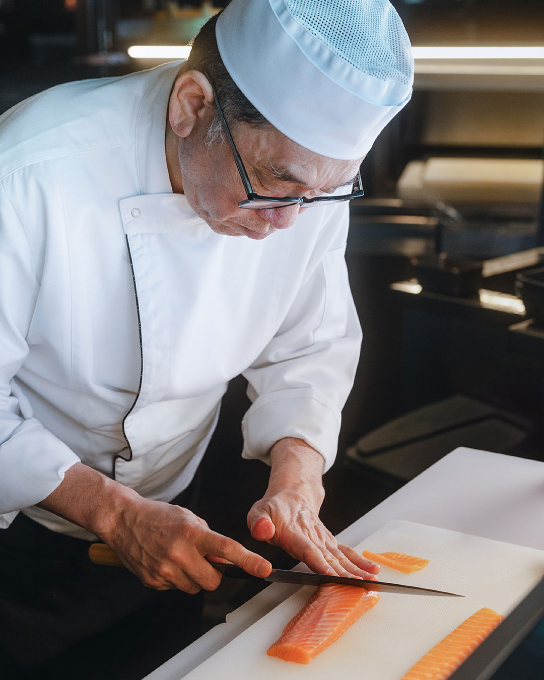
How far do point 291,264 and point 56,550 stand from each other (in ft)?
2.30

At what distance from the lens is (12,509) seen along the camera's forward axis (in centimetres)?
118

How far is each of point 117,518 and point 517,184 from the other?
114 inches

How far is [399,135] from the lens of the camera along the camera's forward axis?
12.4 feet

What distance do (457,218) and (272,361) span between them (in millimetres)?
2312

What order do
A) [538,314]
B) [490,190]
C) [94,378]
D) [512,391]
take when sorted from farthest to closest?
[490,190] → [512,391] → [538,314] → [94,378]

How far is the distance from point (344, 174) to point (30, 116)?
0.48m

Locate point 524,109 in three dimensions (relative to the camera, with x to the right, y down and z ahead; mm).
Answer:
(1227, -1124, 3658)

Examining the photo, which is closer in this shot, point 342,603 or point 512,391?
point 342,603

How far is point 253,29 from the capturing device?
102cm

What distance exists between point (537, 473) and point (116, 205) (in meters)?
0.89

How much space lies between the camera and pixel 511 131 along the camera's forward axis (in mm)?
3693

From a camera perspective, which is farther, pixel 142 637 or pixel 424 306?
pixel 424 306

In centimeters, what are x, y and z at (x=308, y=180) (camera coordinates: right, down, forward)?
(5, -22, 104)

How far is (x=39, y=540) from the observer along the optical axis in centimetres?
143

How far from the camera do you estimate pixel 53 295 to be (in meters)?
1.15

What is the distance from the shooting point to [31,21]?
4.33m

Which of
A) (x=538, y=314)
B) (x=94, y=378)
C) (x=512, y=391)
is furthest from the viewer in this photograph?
(x=512, y=391)

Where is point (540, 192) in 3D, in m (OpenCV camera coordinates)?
(1.22, -0.67, 3.42)

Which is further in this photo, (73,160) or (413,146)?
(413,146)

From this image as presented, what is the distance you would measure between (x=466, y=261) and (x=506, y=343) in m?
0.42

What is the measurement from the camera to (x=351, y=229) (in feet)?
12.0

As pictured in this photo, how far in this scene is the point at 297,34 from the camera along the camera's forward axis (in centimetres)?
99
